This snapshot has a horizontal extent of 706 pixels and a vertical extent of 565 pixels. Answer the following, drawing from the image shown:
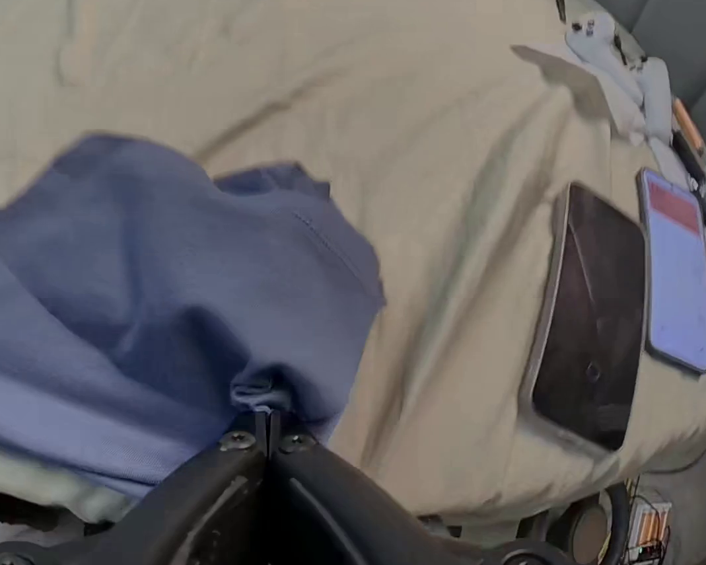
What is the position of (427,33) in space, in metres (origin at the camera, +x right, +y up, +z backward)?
(0.077, 0.217, -0.286)

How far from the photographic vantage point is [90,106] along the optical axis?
19.6 centimetres

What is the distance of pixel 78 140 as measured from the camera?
0.589 feet

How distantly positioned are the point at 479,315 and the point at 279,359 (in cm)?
11.0

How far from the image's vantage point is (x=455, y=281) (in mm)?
188

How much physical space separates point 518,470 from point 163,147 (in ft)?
0.806

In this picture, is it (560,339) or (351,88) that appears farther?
(351,88)

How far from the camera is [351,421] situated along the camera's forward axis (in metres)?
0.154

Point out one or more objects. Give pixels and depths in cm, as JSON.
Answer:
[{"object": "shirt", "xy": [62, 297], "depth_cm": 13.2}]

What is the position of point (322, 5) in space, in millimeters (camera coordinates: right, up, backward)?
(-15, 251, -281)

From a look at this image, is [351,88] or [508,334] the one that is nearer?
[508,334]

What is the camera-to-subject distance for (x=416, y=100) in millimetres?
242

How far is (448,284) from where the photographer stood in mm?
187

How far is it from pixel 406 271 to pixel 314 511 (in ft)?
0.438

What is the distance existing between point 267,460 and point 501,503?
0.133 metres

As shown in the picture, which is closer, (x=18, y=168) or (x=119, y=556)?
(x=119, y=556)

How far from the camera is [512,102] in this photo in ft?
0.863

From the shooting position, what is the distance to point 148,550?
4.6 cm
